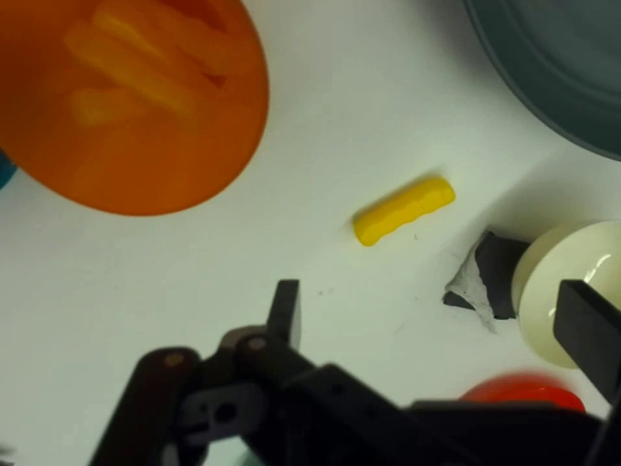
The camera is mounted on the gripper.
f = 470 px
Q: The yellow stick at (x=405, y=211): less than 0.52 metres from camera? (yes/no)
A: yes
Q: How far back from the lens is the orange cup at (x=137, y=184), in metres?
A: That's 0.155 metres.
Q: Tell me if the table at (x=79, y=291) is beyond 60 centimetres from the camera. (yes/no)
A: no
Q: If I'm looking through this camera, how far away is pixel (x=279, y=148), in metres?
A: 0.224 metres from the camera.
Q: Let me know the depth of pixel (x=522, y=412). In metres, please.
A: Pixel (x=522, y=412) sits about 0.092 metres away.
